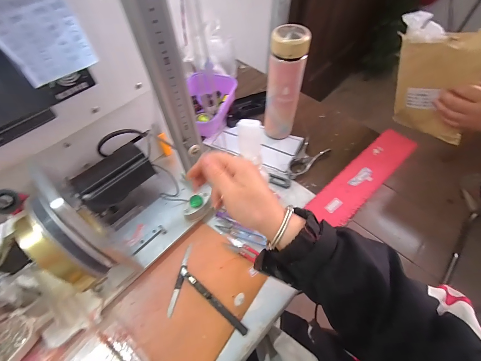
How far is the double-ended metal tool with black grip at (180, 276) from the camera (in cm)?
39.4
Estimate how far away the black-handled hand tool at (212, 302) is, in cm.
37.1
